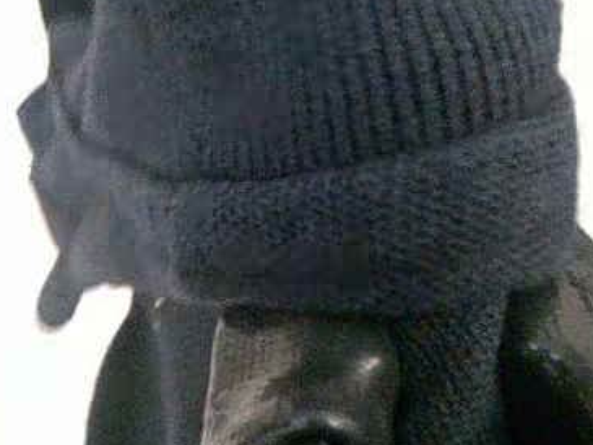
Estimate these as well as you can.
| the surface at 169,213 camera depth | 6.5 cm |
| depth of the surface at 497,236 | 5.6 cm |
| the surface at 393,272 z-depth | 5.7 cm |
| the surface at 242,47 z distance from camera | 6.0 cm |
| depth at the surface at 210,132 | 6.4 cm |
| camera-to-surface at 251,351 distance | 6.0 cm |
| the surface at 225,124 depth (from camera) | 6.3 cm |
